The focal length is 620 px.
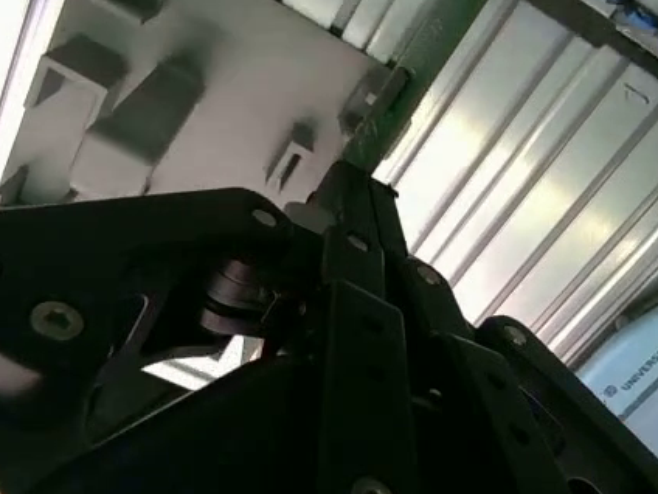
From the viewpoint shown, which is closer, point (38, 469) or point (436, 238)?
point (38, 469)

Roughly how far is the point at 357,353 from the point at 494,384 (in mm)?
25

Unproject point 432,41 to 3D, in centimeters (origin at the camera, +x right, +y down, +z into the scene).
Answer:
(2.9, -5.9, 17.5)

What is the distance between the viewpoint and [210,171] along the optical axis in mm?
392

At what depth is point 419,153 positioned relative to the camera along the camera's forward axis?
39.5 cm

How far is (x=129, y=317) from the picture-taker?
0.324 feet

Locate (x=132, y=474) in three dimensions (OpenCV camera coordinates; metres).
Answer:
(-0.020, 0.024, 0.063)

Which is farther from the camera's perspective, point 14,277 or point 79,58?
point 79,58

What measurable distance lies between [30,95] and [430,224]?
0.848ft

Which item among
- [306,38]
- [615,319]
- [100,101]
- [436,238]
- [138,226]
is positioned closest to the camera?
[138,226]

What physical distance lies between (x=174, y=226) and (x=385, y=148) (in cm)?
8.4

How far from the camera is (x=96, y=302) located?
79 mm

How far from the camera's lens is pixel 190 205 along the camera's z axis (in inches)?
4.22

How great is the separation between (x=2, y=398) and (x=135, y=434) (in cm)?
1.6

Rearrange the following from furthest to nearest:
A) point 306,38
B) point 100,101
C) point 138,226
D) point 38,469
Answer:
point 306,38 → point 100,101 → point 138,226 → point 38,469

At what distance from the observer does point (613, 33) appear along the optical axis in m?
0.347

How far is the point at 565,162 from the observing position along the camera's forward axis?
39.8 cm

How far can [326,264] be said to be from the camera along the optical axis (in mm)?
113

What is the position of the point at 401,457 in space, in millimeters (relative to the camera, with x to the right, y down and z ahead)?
(8, 25, 73)

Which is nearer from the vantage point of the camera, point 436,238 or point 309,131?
point 309,131

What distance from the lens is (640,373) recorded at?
0.448 metres

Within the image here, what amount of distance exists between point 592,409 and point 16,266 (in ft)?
0.319
